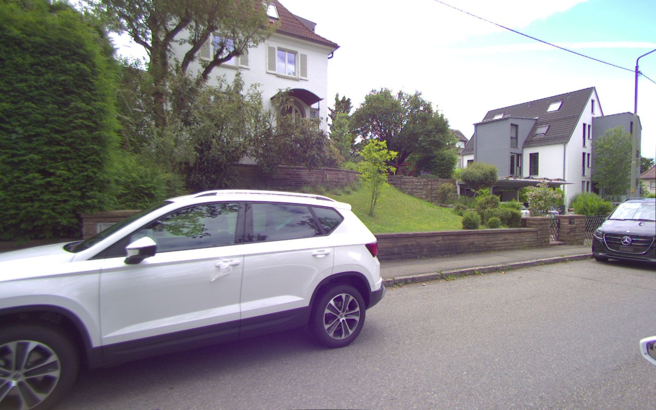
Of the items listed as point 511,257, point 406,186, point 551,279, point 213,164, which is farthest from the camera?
point 406,186

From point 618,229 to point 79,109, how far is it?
1260cm

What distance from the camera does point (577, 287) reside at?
21.1ft

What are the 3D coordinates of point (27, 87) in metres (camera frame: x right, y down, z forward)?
(-4.33, -1.66, 4.82)

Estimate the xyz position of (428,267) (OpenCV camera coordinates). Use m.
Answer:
(2.16, 1.26, 7.40)

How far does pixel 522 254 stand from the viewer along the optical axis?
9.40 metres

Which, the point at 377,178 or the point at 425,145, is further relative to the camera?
the point at 425,145

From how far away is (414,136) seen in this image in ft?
65.9

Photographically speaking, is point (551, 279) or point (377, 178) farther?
point (377, 178)

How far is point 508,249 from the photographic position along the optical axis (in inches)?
403

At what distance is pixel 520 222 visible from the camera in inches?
486

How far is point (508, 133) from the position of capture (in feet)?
116

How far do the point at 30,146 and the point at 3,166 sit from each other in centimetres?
42

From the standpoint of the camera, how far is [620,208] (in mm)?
10783

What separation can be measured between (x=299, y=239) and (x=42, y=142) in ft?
14.5

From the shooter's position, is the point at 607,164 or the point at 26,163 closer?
the point at 26,163

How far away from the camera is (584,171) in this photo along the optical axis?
35895mm

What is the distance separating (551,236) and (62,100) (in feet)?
49.5

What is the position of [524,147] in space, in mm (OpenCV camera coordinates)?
(20914, -6185, 36189)

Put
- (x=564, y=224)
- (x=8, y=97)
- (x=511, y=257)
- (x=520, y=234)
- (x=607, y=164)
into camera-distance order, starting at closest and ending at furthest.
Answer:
1. (x=8, y=97)
2. (x=511, y=257)
3. (x=520, y=234)
4. (x=564, y=224)
5. (x=607, y=164)

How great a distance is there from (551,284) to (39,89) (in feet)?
30.2

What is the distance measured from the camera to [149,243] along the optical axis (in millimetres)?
2511

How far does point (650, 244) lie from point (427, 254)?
5686mm
